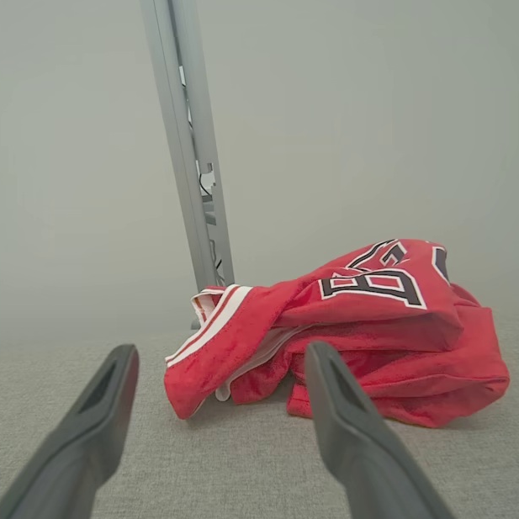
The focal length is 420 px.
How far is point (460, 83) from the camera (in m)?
0.57
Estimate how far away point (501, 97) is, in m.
0.57
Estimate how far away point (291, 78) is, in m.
0.59
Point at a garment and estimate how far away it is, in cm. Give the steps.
Location: (360, 336)
Edges: (201, 326), (496, 336)
Size in the image = √((496 − 201)² + (336 − 326)²) = 295 px
True size ≈ 18.6 cm
Distance from the camera = focal length × true size ÷ size in the image = 420 × 18.6 ÷ 295 = 26.5 cm
